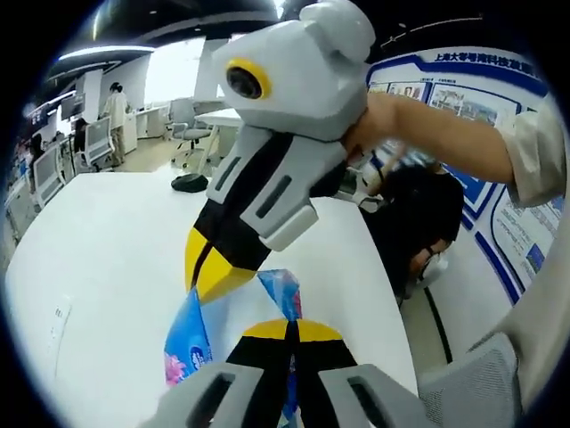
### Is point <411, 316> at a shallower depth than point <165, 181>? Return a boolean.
False

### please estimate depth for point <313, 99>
67 millimeters

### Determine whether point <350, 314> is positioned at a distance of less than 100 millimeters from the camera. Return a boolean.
False

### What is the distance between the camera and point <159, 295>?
207 millimeters

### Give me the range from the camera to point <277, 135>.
109 millimeters

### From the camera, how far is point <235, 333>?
203 millimeters

